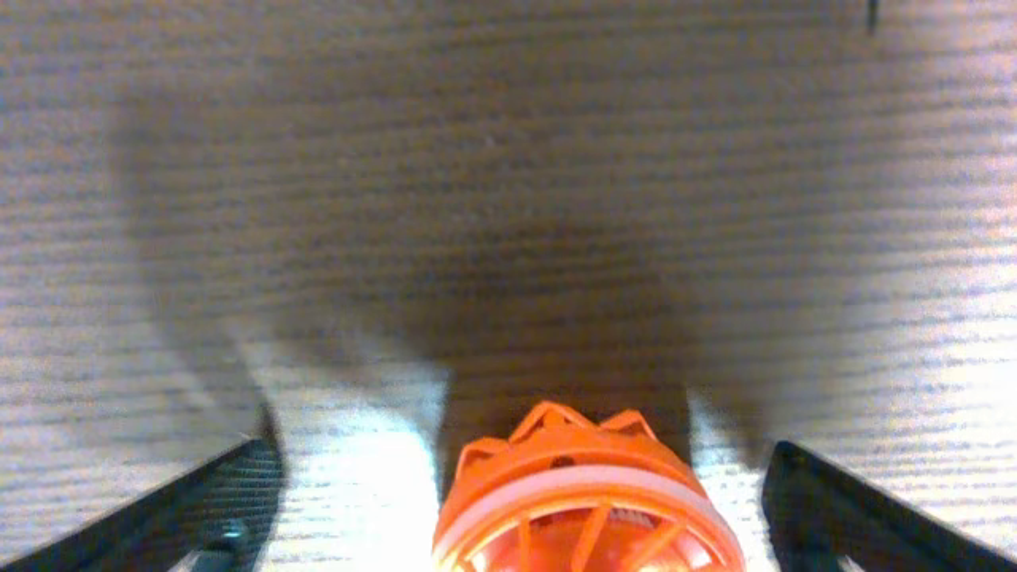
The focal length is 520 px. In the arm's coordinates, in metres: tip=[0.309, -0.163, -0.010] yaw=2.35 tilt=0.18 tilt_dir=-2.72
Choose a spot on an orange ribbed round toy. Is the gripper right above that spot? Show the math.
Orange ribbed round toy: pixel (577, 498)
Going straight down, the gripper lands at: (507, 469)
Gap right in the image ~ 0.009 m
Gap up in the image ~ 0.008 m (as if seen from straight overhead; perspective puts the point's pixel below the landing spot)
Image right, in the arm's axes = (cos(yaw), sin(yaw)) = (cos(2.35), sin(2.35)) = (-0.703, 0.711)
Image up, in the arm's axes = (-sin(yaw), cos(yaw)) = (-0.711, -0.703)
Move = gap right * image right + gap up * image up = 0.009 * (-0.703, 0.711) + 0.008 * (-0.711, -0.703) = (-0.012, 0.001) m
New position = tip + move = (0.309, -0.163) + (-0.012, 0.001) = (0.297, -0.162) m
Length of the move = sqrt((-0.012)**2 + 0.001**2) = 0.012 m
Lined up (within 0.02 m)? 0.012 < 0.02, so yes
